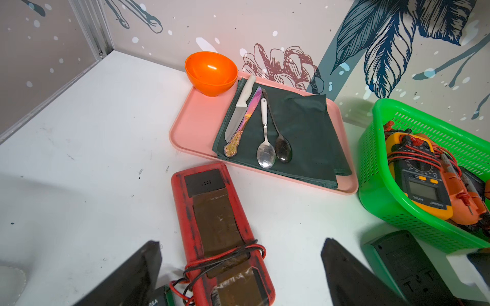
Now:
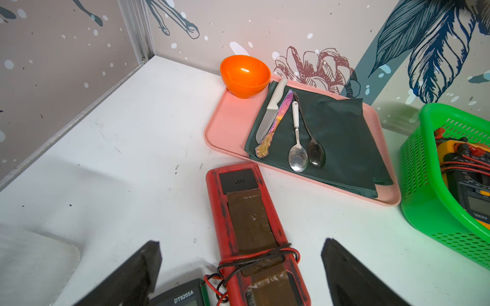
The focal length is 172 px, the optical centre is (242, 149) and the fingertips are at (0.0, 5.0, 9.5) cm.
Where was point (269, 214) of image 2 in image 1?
[235, 213]
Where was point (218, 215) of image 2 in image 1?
[184, 219]
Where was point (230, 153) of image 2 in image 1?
[197, 153]
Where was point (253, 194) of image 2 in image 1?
[220, 195]
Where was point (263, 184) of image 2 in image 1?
[230, 184]
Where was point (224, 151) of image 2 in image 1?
[191, 152]
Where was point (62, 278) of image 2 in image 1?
out of view
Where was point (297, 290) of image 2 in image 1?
[262, 284]
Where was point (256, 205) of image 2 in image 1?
[223, 206]
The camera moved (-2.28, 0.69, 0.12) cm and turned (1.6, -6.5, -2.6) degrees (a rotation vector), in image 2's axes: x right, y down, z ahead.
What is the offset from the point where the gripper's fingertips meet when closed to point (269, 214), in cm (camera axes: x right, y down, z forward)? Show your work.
Same point in image 1: (235, 213)
Lens distortion: small
Corrected for the turn = (235, 213) rotated by (-1.6, 6.5, 2.6) degrees = (252, 219)
Shift in x = 252 − 269 = -17 px
Pixels from centre = 252 − 242 = 10 px
Depth = (focal length × move right − pixels from centre × move ahead) ÷ shift = (172 × (-2.28) − 10 × 0.12) ÷ (-17) = (-392.16 − 1.2) ÷ (-17) = -393.36 ÷ (-17) = 23.1 cm
Right of the camera ≈ 3.6 cm
Down from the camera ≈ 8.1 cm
Offset = (right, down, depth) − fingertips = (3.6, 8.1, 23.1) − (0.0, 5.0, 9.5) = (3.6, 3.1, 13.6) cm
Would the fingertips close on that exact spot? no
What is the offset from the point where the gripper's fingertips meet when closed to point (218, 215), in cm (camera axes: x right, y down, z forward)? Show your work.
Same point in image 1: (184, 219)
Lens distortion: small
Corrected for the turn = (184, 219) rotated by (-1.6, 6.5, 2.6) degrees = (201, 220)
Shift in x = 201 − 218 = -17 px
Pixels from centre = 201 − 242 = -41 px
Depth = (focal length × move right − pixels from centre × move ahead) ÷ shift = (172 × (-2.28) − (-41) × 0.12) ÷ (-17) = (-392.16 − (-4.92)) ÷ (-17) = -387.24 ÷ (-17) = 22.8 cm
Right of the camera ≈ -3.1 cm
Down from the camera ≈ 8.2 cm
Offset = (right, down, depth) − fingertips = (-3.1, 8.2, 22.8) − (0.0, 5.0, 9.5) = (-3.1, 3.2, 13.3) cm
Would the fingertips close on that exact spot? no
